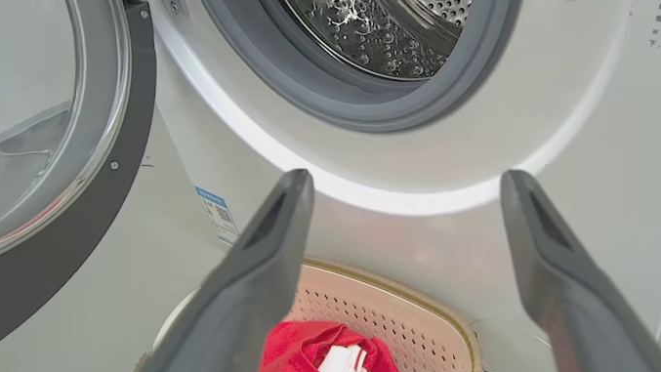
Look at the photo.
Q1. how far is it the spot at (x=380, y=180) to the spot at (x=187, y=18)
(Unit: centimetres) Roughly is fine.
A1. roughly 25 centimetres

Q2. how far is it the spot at (x=640, y=242) to the spot at (x=249, y=152)
(Unit: centimetres) Roughly is fine.
A2. roughly 37 centimetres

Q3. how far is it the spot at (x=53, y=344) to the spot at (x=368, y=279)
(Unit: centimetres) Roughly is fine.
A3. roughly 46 centimetres

